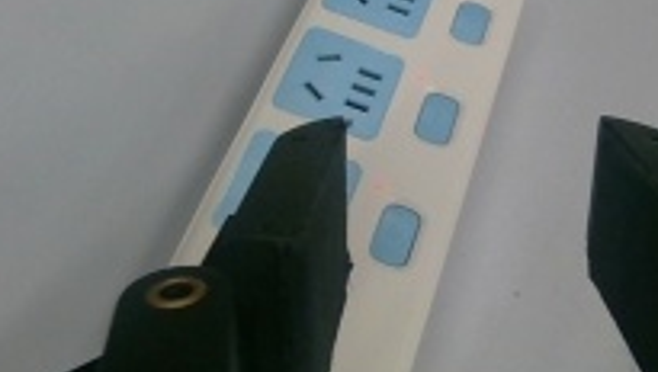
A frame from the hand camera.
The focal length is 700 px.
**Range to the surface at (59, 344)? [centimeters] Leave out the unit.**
21.4

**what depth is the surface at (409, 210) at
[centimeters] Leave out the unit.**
20.5

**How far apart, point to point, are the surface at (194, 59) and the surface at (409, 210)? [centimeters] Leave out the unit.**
10.3

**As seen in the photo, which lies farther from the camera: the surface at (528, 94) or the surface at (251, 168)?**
surface at (528, 94)

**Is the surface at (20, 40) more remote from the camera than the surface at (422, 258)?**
Yes.

